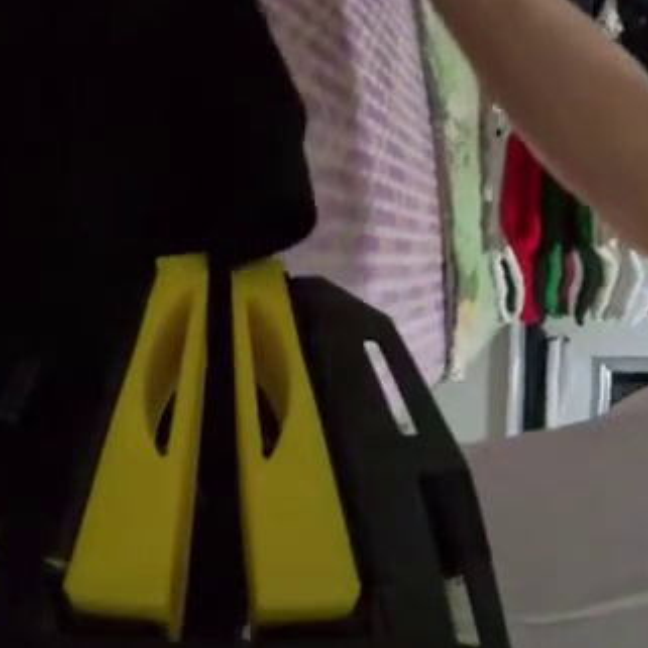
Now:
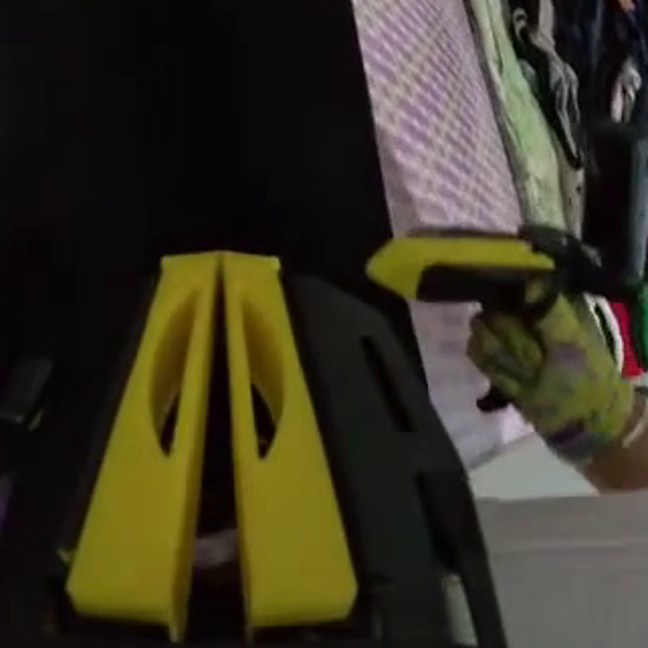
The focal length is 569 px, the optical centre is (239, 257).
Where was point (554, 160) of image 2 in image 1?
[476, 100]
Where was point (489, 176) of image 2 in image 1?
[406, 115]
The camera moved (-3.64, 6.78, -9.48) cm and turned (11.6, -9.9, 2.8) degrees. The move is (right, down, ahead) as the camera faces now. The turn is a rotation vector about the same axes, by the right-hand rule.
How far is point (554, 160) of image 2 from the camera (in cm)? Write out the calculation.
Same point in image 1: (476, 100)
Lens distortion: too large to triangulate
Depth by eye: about 97.5 cm
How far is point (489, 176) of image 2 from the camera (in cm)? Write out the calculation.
Same point in image 1: (406, 115)
Lens distortion: too large to triangulate
Depth by eye: about 78.3 cm
